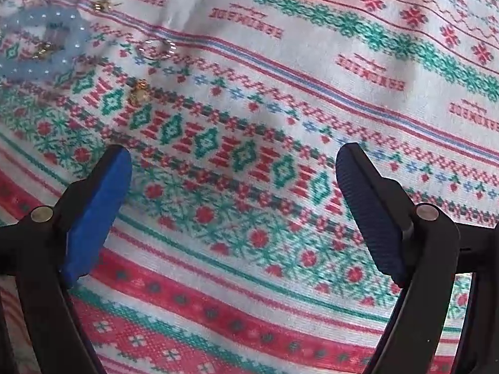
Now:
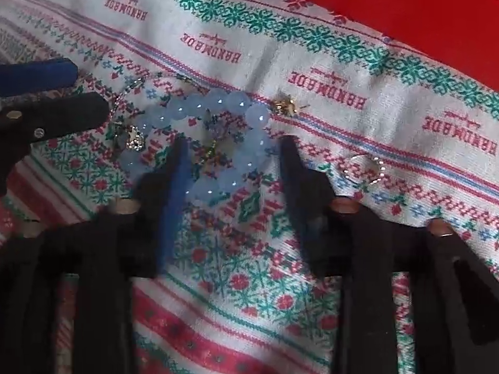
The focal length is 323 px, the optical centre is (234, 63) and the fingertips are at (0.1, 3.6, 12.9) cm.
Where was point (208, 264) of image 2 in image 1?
[24, 117]
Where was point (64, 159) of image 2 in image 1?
out of view
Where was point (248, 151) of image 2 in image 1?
[74, 40]
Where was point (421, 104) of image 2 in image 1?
out of view
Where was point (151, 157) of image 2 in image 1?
[4, 51]
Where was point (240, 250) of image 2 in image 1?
[47, 104]
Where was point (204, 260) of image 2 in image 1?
[22, 114]
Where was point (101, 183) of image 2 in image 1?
out of view
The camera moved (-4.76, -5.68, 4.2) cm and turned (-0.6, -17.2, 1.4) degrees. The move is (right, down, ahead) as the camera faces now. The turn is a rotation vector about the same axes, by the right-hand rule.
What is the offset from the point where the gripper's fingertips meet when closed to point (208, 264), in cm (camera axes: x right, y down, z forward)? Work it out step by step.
Same point in image 1: (24, 117)
Lens distortion: too large to triangulate
Depth ≈ 11.7 cm
Right of the camera ≈ -1.1 cm
Down from the camera ≈ 8.5 cm
Offset = (right, down, depth) - fingertips = (-1.1, 8.5, 11.7) - (0.1, 3.6, 12.9) = (-1.2, 4.9, -1.2) cm
Between the fingers? no
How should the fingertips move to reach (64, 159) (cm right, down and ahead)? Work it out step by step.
Same point in image 1: out of view, so can't triangulate
Depth ≈ 15.9 cm
Right of the camera ≈ -9.6 cm
Down from the camera ≈ 5.4 cm
Offset = (right, down, depth) - fingertips = (-9.6, 5.4, 15.9) - (0.1, 3.6, 12.9) = (-9.7, 1.8, 3.0) cm
Between the fingers? no
